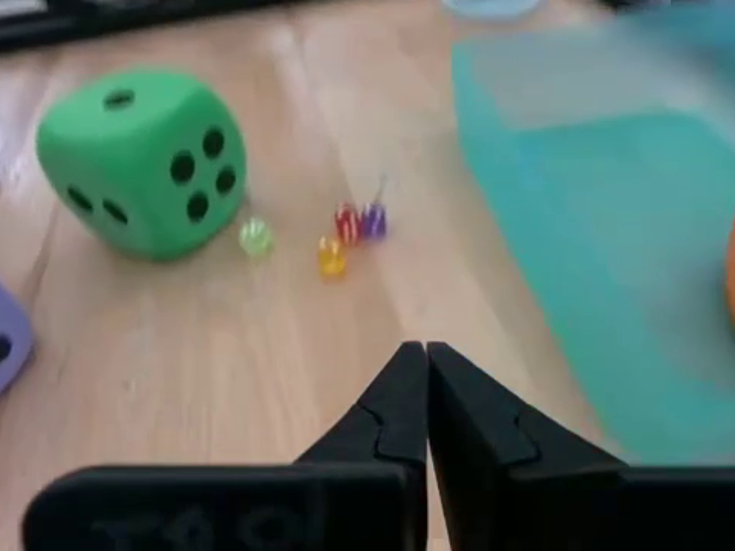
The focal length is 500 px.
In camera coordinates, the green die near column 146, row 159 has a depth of 24.3 cm.
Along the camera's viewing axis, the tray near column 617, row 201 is 29.6 cm out.
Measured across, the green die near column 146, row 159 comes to 10.4 cm.
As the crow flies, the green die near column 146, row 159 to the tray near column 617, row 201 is 26.4 cm.
